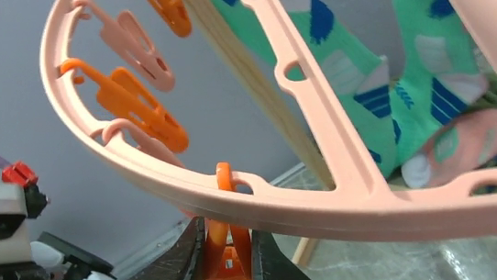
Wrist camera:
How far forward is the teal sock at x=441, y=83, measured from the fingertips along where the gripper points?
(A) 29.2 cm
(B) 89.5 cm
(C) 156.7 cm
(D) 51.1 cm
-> A
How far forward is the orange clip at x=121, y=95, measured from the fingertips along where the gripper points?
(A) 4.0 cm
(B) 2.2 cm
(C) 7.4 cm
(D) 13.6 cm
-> A
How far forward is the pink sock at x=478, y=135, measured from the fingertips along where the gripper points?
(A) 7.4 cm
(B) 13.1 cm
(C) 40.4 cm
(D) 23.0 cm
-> D
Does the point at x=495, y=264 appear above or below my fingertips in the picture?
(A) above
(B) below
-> B
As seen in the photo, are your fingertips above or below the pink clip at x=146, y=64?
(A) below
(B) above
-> A
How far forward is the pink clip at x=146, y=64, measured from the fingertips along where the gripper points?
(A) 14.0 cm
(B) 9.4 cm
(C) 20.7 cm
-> B
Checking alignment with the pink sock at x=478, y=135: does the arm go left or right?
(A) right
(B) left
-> A
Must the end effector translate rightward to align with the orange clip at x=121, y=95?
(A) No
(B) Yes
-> A
